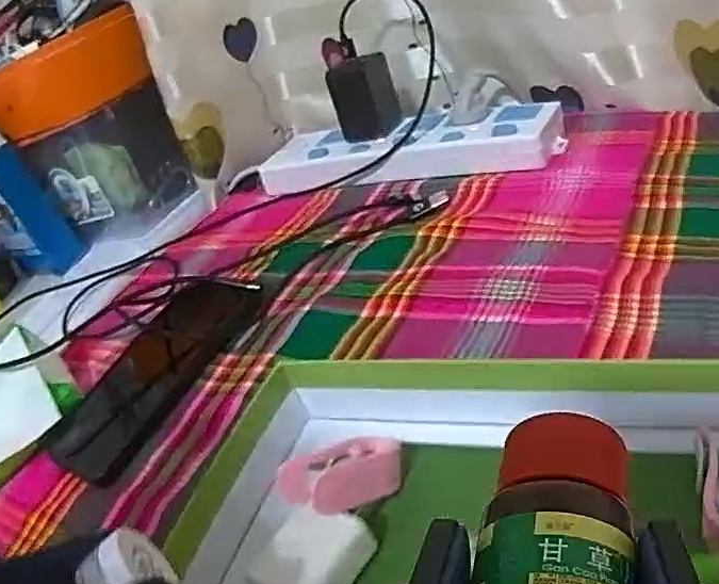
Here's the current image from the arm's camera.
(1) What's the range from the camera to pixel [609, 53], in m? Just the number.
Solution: 0.471
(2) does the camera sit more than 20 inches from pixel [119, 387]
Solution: No.
